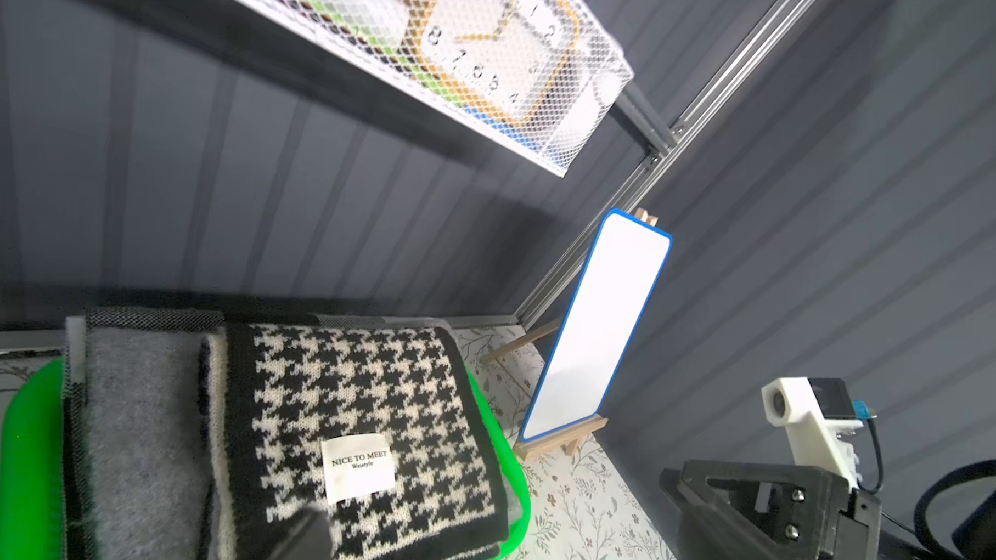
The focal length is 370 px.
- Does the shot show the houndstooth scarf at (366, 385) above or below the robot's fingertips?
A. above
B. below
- A.
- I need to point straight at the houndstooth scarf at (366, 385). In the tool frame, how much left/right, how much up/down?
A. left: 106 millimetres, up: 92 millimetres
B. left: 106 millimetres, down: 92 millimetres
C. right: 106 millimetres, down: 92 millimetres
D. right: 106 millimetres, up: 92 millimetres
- B.
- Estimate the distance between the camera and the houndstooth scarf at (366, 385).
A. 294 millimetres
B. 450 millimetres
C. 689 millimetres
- A.
